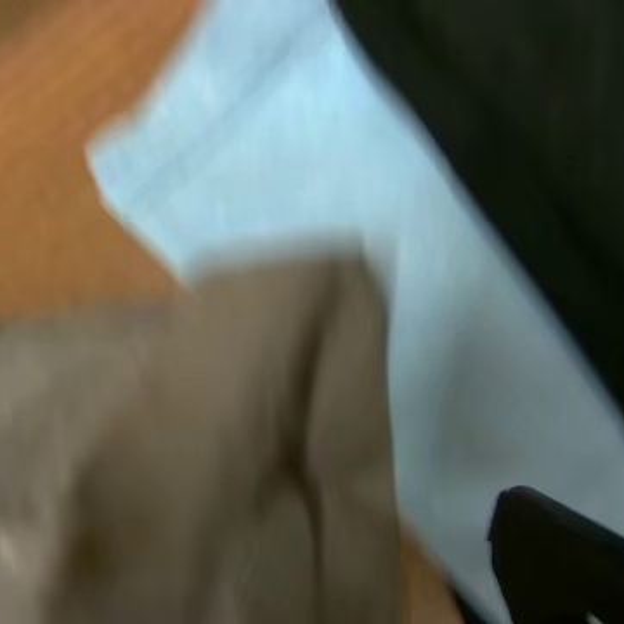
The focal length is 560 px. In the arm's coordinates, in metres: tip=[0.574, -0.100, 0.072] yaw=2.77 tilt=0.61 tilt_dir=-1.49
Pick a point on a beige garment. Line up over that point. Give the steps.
Beige garment: pixel (155, 439)
Going straight down, the gripper lands at: (303, 457)
Gap right in the picture ≈ -0.047 m
Gap up in the picture ≈ 0.003 m
Picture right, in the arm's axes = (cos(yaw), sin(yaw)) = (cos(2.77), sin(2.77)) = (-0.932, 0.363)
Picture up, in the arm's axes = (-sin(yaw), cos(yaw)) = (-0.363, -0.932)
Move = gap right · picture right + gap up · picture up = -0.047 · (-0.932, 0.363) + 0.003 · (-0.363, -0.932) = (0.043, -0.020) m
Target = tip + move = (0.574, -0.100) + (0.043, -0.020) = (0.617, -0.120) m
Length of the move = √(0.043² + (-0.020)²) = 0.047 m
Already lined up (within 0.02 m)? 0.047 ≥ 0.02, so no
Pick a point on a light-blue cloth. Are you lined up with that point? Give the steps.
Light-blue cloth: pixel (271, 153)
Going straight down, the gripper lands at: (303, 457)
Gap right in the picture ≈ -0.007 m
Gap up in the picture ≈ 0.091 m
Picture right, in the arm's axes = (cos(yaw), sin(yaw)) = (cos(2.77), sin(2.77)) = (-0.932, 0.363)
Picture up, in the arm's axes = (-sin(yaw), cos(yaw)) = (-0.363, -0.932)
Move = gap right · picture right + gap up · picture up = -0.007 · (-0.932, 0.363) + 0.091 · (-0.363, -0.932) = (-0.027, -0.087) m
Target = tip + move = (0.574, -0.100) + (-0.027, -0.087) = (0.547, -0.187) m
Length of the move = √((-0.027)² + (-0.087)²) = 0.091 m
Lined up (within 0.02 m)? 0.091 ≥ 0.02, so no
